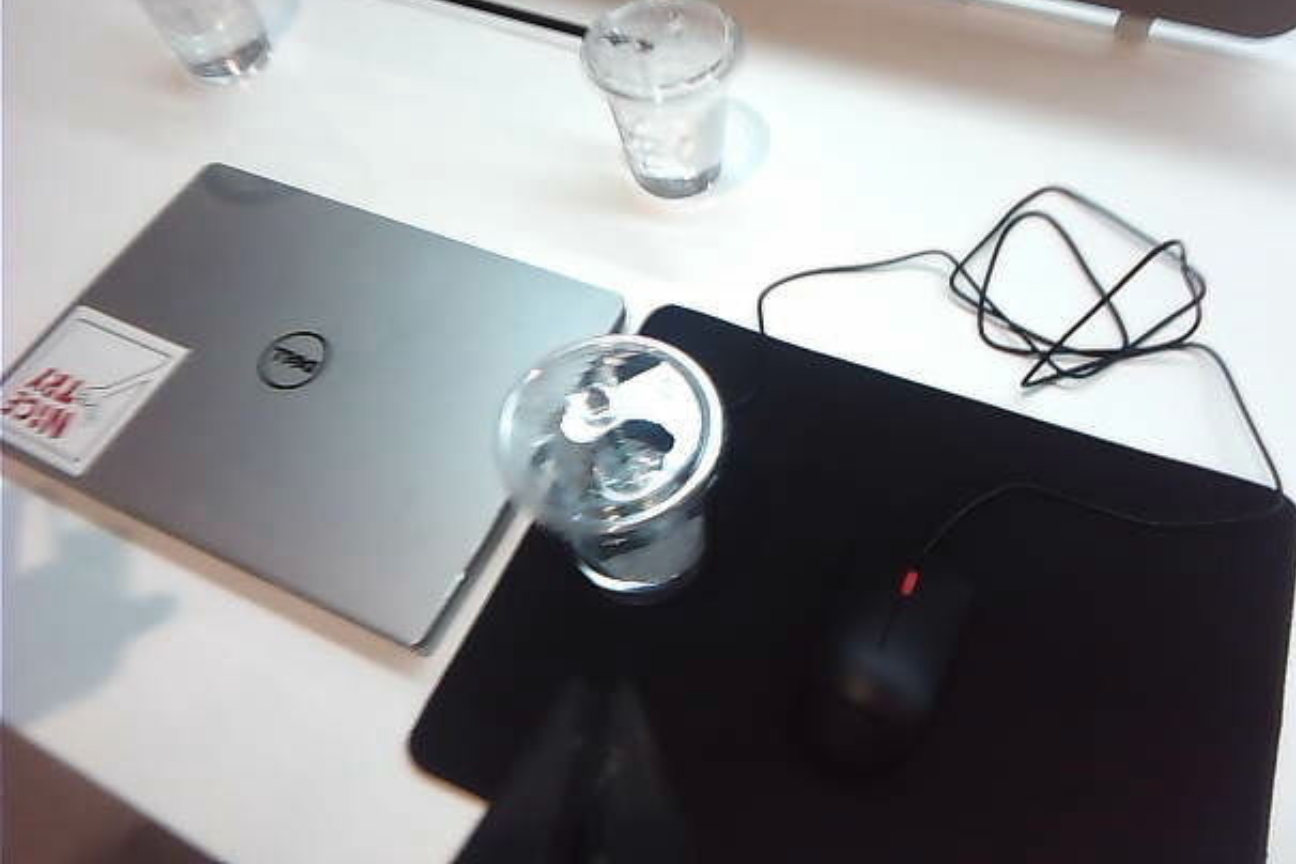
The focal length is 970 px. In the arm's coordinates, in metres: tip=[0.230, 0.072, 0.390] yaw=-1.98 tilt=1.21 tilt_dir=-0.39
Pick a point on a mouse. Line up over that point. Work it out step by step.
Mouse: pixel (888, 661)
Spot straight below the gripper: below the image
Error right in the image ≈ 0.075 m
Error up in the image ≈ 0.128 m
Image right, in the arm's axes = (cos(yaw), sin(yaw)) = (cos(-1.98), sin(-1.98)) = (-0.398, -0.917)
Image up, in the arm's axes = (-sin(yaw), cos(yaw)) = (0.917, -0.398)
Move = error right × image right + error up × image up = 0.075 × (-0.398, -0.917) + 0.128 × (0.917, -0.398) = (0.088, -0.120) m
Goal = tip + move = (0.230, 0.072) + (0.088, -0.120) = (0.318, -0.048) m
Distance to move = √(0.088² + (-0.120)²) = 0.149 m
Lined up to begin with (within 0.02 m)? 0.149 ≥ 0.02, so no
